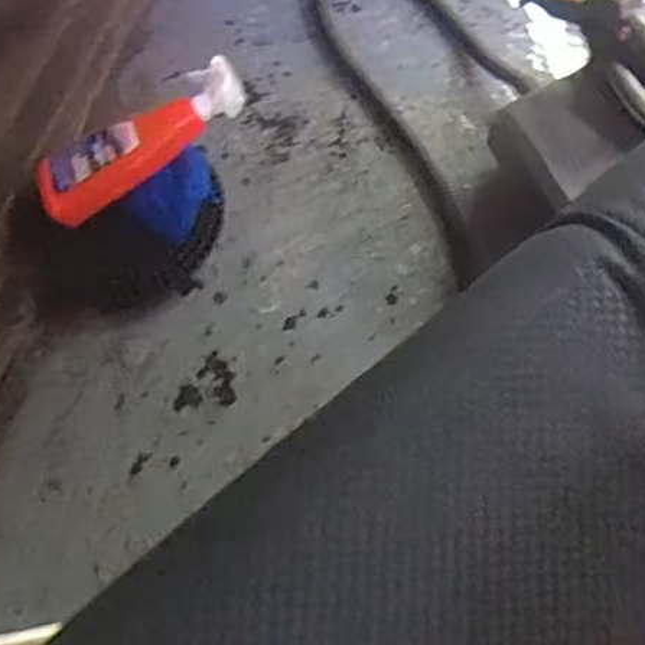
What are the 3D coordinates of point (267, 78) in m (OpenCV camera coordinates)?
(-0.085, -0.376, 1.253)

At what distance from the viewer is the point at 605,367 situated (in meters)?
0.440

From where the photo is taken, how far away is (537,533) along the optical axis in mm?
411

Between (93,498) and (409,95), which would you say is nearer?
(93,498)

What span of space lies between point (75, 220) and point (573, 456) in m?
0.814

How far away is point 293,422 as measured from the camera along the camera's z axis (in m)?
1.054

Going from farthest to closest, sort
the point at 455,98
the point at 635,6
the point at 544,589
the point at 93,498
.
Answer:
the point at 455,98
the point at 93,498
the point at 635,6
the point at 544,589

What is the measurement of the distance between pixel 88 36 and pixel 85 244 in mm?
328

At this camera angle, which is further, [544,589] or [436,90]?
[436,90]

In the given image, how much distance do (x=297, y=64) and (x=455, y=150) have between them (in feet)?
0.953

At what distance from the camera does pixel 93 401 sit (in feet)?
3.491

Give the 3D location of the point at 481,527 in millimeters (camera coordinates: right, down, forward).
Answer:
(79, 102, 408)

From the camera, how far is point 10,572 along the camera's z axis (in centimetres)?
96.0

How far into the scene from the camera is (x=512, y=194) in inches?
41.63

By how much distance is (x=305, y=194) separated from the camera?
1.182 meters

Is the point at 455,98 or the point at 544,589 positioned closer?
the point at 544,589

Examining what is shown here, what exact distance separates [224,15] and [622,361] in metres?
1.061

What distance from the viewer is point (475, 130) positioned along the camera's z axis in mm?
1193

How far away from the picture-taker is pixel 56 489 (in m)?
1.008

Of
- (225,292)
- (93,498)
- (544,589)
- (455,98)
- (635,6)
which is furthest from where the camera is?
(455,98)

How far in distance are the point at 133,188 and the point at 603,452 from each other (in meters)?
0.794

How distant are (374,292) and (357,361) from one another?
10.0 centimetres

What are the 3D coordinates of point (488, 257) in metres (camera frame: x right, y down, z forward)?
(0.216, -0.085, 1.056)
